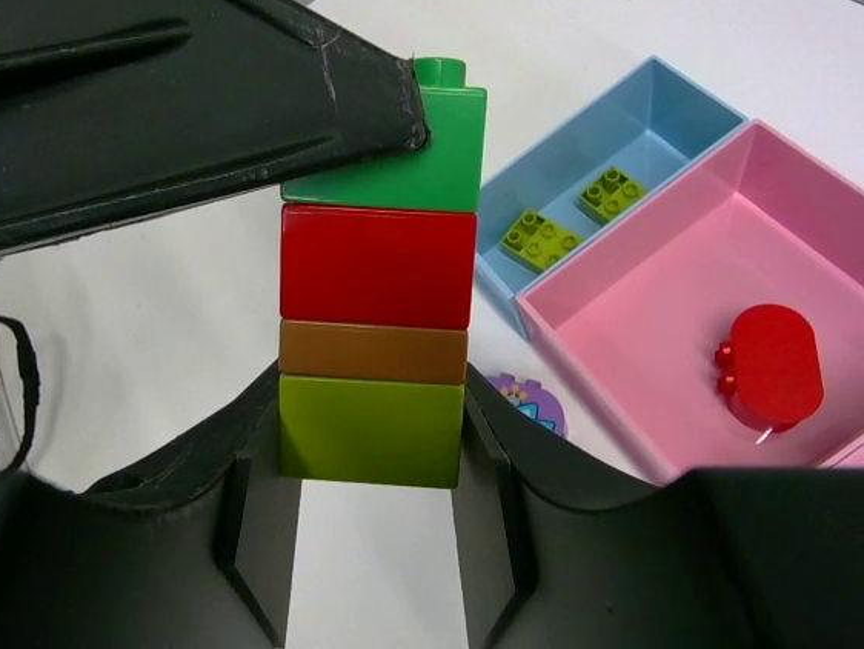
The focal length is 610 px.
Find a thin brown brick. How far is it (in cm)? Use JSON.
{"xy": [372, 351], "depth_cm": 10.6}
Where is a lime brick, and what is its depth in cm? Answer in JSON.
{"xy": [369, 426], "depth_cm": 10.8}
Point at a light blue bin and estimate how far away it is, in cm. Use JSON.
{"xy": [649, 99], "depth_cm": 39.6}
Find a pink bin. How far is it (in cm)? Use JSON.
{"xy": [649, 297], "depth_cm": 37.8}
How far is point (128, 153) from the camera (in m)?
0.089
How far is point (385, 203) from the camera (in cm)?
9.9
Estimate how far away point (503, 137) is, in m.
0.469
